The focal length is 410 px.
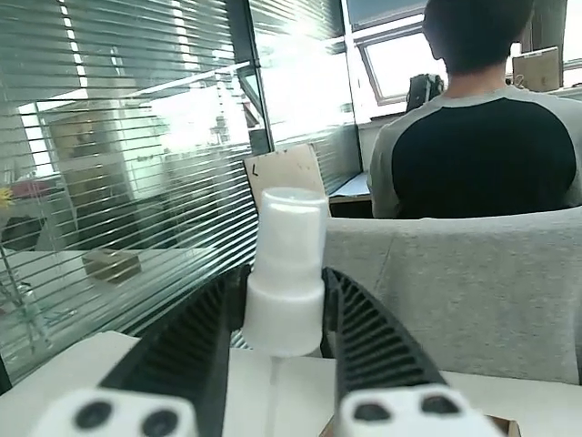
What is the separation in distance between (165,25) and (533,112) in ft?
3.227

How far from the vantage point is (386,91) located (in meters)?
2.630

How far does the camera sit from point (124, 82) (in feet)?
3.432

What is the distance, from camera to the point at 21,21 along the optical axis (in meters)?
0.840

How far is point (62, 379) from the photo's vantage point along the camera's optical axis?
27.57 inches

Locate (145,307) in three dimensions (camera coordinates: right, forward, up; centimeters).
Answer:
(-38.4, 102.7, -22.1)

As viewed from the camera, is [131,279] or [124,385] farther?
[131,279]

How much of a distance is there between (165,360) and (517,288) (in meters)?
0.505

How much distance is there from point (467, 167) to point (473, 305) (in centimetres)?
27.5

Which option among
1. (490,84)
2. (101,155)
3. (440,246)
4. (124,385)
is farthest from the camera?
(101,155)

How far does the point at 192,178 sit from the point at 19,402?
707 millimetres

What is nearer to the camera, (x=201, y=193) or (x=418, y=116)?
(x=418, y=116)

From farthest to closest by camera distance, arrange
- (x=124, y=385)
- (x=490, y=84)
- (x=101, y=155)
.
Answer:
(x=101, y=155)
(x=490, y=84)
(x=124, y=385)

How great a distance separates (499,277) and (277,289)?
45.6 centimetres

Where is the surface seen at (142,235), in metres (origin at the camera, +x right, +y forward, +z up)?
(-0.402, 1.051, -0.043)

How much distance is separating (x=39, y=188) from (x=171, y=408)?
93.9 cm

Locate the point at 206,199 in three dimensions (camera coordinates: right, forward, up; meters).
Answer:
(-0.284, 1.254, 0.057)

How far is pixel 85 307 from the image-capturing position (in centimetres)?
90.5

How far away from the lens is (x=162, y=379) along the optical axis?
0.083 m

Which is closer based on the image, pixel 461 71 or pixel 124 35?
pixel 461 71

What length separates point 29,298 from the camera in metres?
0.814

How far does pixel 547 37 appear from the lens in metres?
2.018

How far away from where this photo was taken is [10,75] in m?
0.820
